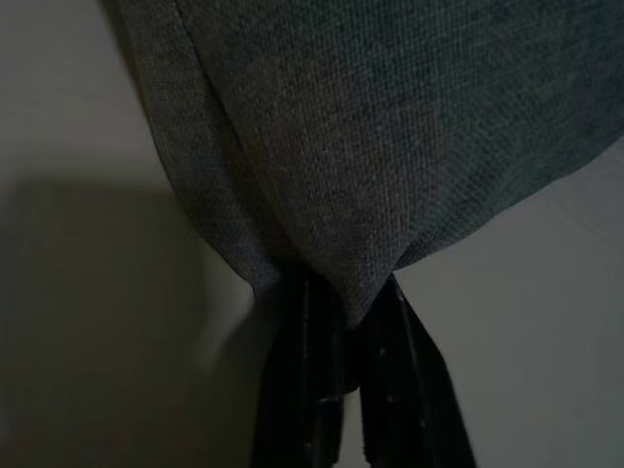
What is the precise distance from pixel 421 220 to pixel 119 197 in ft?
0.21

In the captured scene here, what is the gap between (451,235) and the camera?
0.08 meters

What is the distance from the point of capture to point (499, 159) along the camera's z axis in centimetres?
6.9

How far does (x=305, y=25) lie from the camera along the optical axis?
6.1 cm

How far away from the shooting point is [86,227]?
0.09 metres

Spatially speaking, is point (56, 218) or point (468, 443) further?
point (56, 218)

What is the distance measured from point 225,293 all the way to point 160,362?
0.064 ft

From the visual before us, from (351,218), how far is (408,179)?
0.036ft

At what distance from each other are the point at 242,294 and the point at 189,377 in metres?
0.02

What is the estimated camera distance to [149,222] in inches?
3.69

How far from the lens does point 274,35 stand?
0.213 ft

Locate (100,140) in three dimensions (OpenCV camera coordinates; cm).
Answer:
(-4.7, -2.1, 9.2)

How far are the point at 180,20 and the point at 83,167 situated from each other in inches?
1.54

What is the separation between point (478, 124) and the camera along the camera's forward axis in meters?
0.07

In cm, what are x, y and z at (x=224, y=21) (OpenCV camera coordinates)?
(-1.4, -3.5, 6.8)

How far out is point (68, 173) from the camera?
0.09 m

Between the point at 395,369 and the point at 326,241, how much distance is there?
2.4cm

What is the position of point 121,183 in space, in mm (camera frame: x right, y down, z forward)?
(-42, -11, 92)

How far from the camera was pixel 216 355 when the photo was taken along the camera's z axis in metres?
0.09
